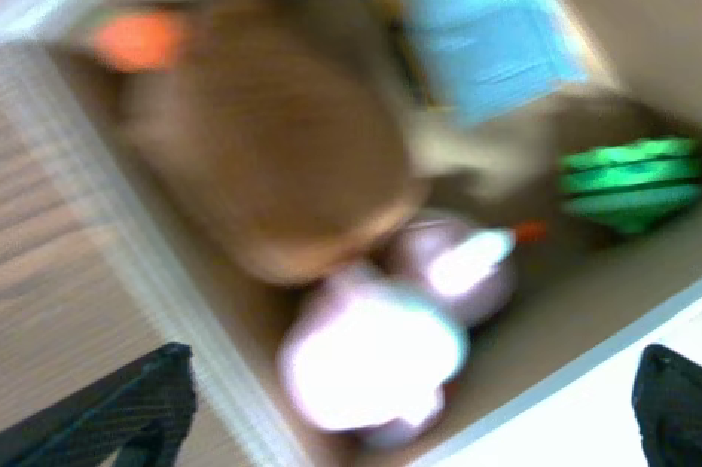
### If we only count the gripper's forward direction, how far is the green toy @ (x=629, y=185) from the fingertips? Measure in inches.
Approx. 4.7 inches

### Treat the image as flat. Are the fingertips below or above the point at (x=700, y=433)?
Above

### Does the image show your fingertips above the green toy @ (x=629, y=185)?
No

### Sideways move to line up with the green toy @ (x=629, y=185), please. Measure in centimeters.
9.8 centimeters to the right

